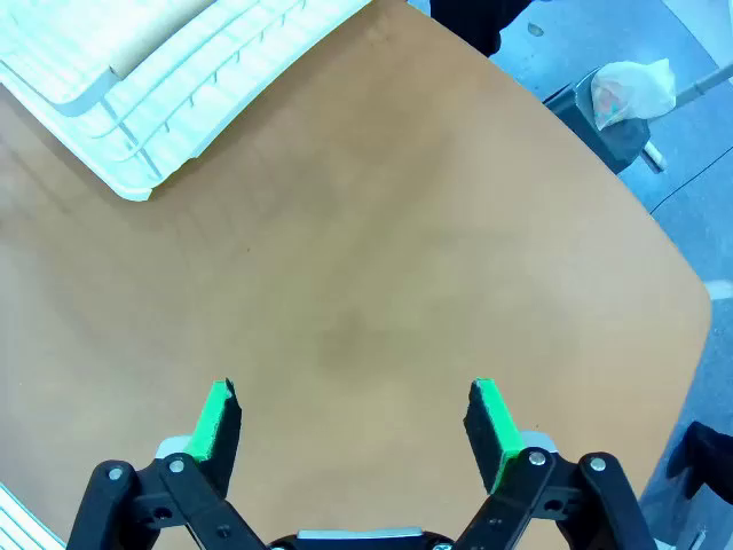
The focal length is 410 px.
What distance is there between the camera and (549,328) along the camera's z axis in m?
0.335

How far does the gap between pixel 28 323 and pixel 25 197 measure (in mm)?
107

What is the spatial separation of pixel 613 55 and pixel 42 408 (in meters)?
2.089

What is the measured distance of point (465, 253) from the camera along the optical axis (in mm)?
326

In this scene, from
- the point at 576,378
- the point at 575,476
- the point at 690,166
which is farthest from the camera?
the point at 690,166

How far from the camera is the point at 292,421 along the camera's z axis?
28.9 cm

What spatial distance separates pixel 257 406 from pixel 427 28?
369 millimetres

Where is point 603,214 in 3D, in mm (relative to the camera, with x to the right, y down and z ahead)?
(232, -67, 360)

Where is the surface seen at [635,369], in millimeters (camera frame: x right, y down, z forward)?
(270, 88, 352)

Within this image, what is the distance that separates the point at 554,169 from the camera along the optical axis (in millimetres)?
355

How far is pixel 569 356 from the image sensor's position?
33.7 cm

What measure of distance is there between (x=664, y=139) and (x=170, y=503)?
6.266ft

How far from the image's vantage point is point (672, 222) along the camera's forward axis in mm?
1269

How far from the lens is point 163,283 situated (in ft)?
0.922

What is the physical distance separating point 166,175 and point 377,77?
193 millimetres

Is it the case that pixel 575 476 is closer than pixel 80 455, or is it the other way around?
pixel 575 476

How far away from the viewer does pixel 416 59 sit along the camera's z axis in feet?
1.113

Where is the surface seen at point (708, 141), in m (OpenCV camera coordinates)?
(1.649, -0.681, 1.426)

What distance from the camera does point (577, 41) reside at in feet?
4.423

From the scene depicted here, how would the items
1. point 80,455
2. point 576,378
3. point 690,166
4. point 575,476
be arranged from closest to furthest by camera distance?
point 575,476, point 80,455, point 576,378, point 690,166

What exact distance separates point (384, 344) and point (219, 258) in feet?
0.451

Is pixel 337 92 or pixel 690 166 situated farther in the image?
pixel 690 166
